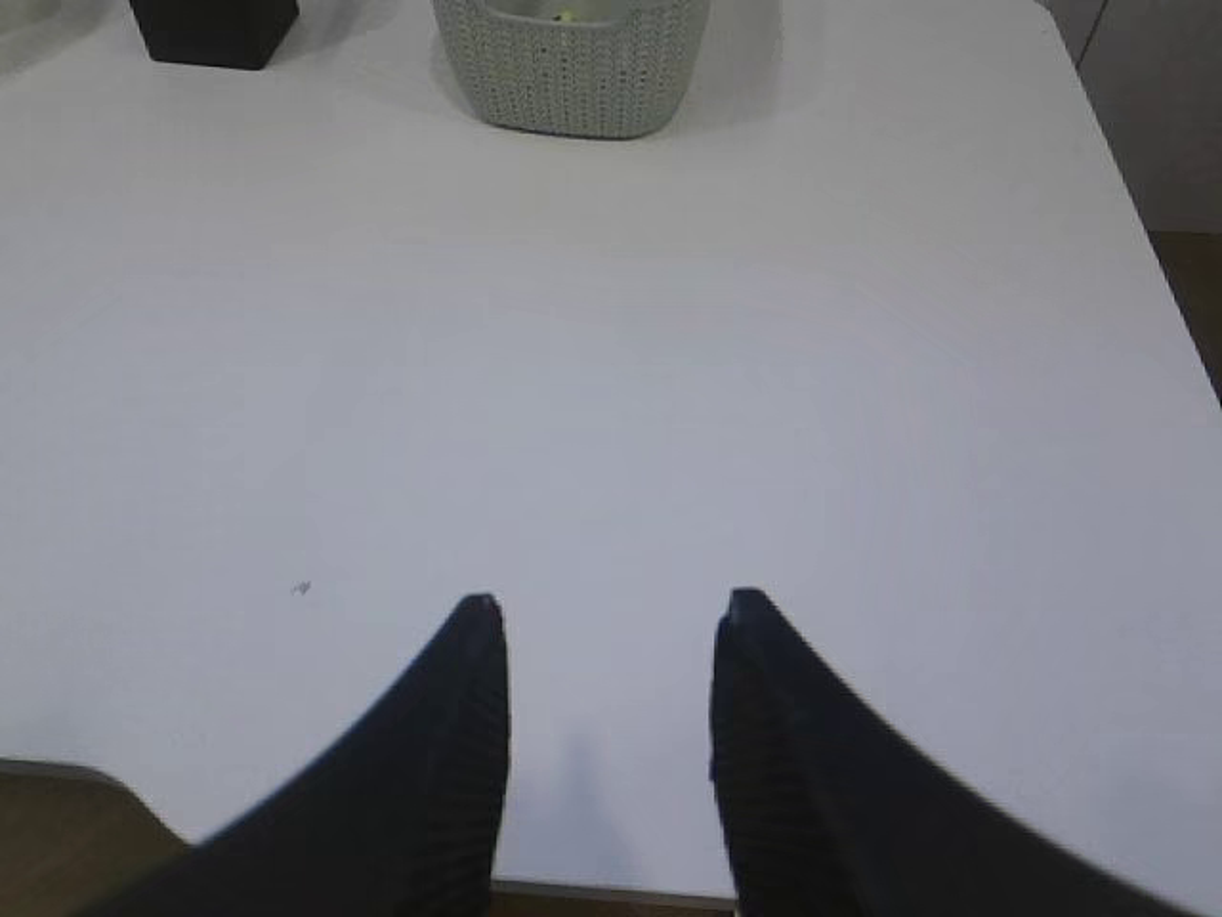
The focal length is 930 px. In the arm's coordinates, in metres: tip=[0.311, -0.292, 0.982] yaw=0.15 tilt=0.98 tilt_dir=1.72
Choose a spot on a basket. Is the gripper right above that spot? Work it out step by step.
Basket: at (575, 67)
Spot straight below the gripper: (589, 854)
Offset right in the picture ~ -0.006 m
Offset up in the picture ~ 0.381 m
Picture right, in the arm's axes = (cos(yaw), sin(yaw)) = (cos(0.15), sin(0.15)) = (0.989, 0.149)
Picture up, in the arm's axes = (-sin(yaw), cos(yaw)) = (-0.149, 0.989)
Move = offset right * picture right + offset up * picture up = -0.006 * (0.989, 0.149) + 0.381 * (-0.149, 0.989) = (-0.063, 0.376) m
Target = tip + move = (0.311, -0.292) + (-0.063, 0.376) = (0.248, 0.084) m
Length of the move = sqrt((-0.063)**2 + 0.376**2) = 0.381 m
Lined up (within 0.02 m)? 0.381 >= 0.02, so no
